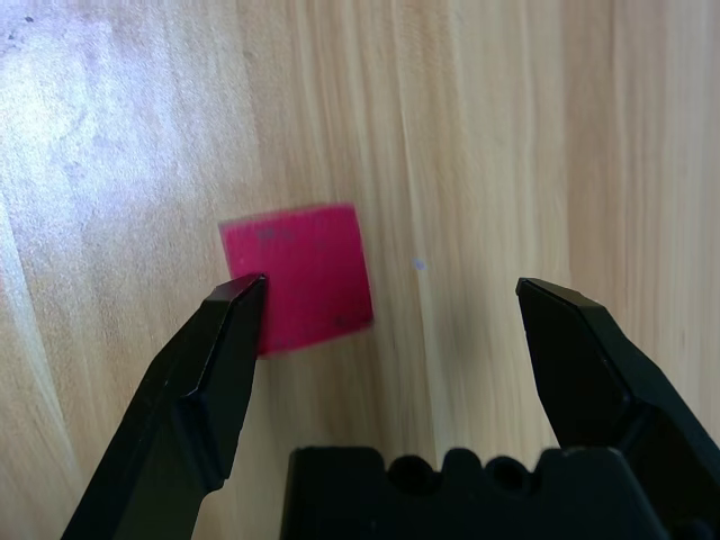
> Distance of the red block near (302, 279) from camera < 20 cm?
yes
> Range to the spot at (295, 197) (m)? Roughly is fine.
It's 0.16 m away.
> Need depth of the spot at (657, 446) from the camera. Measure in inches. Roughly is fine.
Depth: 3 in.
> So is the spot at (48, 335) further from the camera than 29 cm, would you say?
no
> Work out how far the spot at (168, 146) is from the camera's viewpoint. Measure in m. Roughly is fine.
The depth is 0.15 m.
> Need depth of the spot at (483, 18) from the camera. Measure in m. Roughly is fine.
Approximately 0.18 m.
